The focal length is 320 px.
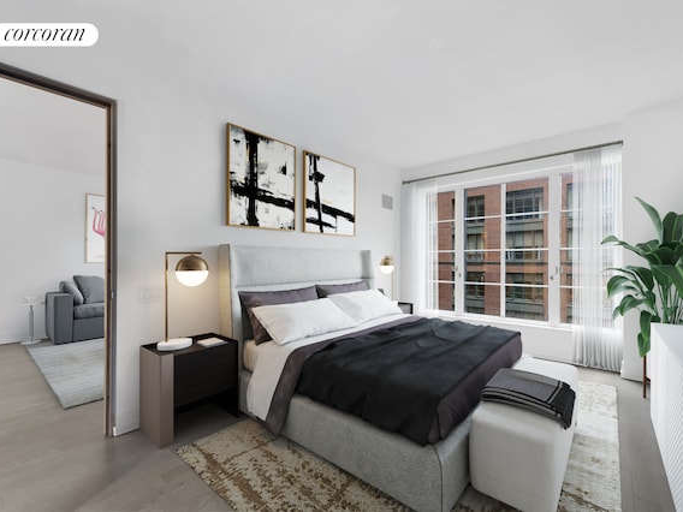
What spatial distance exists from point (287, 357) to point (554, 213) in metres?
3.80

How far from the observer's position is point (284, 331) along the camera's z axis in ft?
8.44

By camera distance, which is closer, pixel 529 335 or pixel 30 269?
pixel 529 335

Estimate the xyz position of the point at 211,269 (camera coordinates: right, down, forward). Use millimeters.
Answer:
(-1182, 127, 2987)

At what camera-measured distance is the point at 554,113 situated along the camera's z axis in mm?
3324

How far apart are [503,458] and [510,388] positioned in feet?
1.21

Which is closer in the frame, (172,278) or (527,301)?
(172,278)

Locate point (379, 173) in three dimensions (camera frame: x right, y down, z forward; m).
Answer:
(0.59, -1.27, 4.97)

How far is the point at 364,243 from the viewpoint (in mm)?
4686

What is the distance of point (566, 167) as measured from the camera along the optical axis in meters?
3.95

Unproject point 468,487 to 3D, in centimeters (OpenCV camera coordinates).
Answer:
(71, 130, 178)

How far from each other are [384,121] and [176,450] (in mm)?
3492

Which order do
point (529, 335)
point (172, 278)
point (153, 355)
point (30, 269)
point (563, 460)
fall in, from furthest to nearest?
point (30, 269) → point (529, 335) → point (172, 278) → point (153, 355) → point (563, 460)

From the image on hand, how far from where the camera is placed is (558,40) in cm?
221

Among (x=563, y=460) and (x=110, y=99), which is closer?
(x=563, y=460)

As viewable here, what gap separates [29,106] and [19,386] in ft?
8.89

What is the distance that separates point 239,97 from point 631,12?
2.98m

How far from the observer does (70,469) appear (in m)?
2.02

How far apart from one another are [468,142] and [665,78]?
72.4 inches

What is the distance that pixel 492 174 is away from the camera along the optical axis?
4.42 metres

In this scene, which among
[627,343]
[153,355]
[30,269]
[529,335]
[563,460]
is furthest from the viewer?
[30,269]

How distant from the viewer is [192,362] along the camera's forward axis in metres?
2.41

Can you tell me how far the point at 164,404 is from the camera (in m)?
2.25
